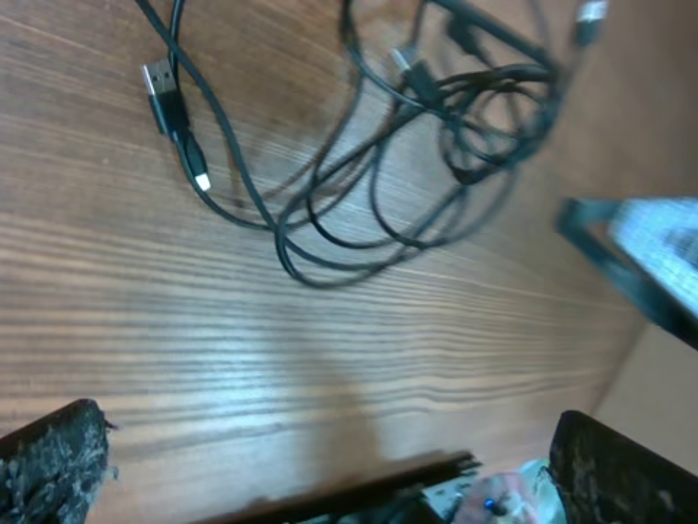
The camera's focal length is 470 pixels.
Prompt: Depth reading at the spot at pixel 482,376? Tell me briefly.
Response: About 52.0cm from the camera.

Prompt: Tell me how far into the scene the spot at pixel 650,195 sits, measured from the camera. Answer in a sentence.
Response: The depth is 58.5cm.

Prompt: So is the spot at pixel 367,141 further from the camera than 10cm, would you say?
Response: yes

Prompt: Depth to the spot at pixel 396,310, please. Tell me briefly.
Response: 38.2cm, roughly.

Prompt: Would you say the spot at pixel 163,195 lies more than 38cm from where the camera is?
Response: no

Prompt: Which is farther from the spot the photo was taken from, the spot at pixel 548,172 or the spot at pixel 447,122? Answer in a sentence.
Response: The spot at pixel 548,172 is the more distant one.

